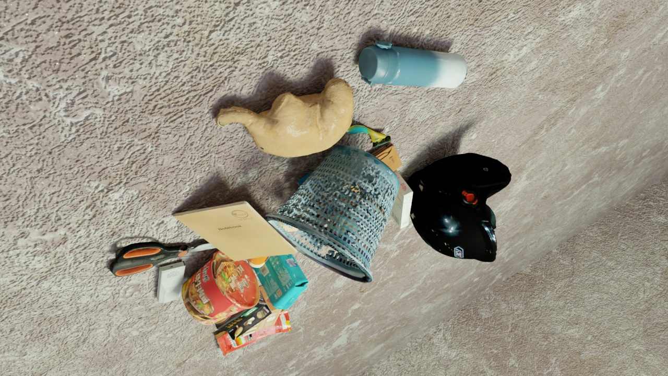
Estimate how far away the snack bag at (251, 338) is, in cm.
135.2
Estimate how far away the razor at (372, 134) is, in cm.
92.5
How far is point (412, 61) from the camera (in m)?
0.78
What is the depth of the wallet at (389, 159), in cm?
104.3
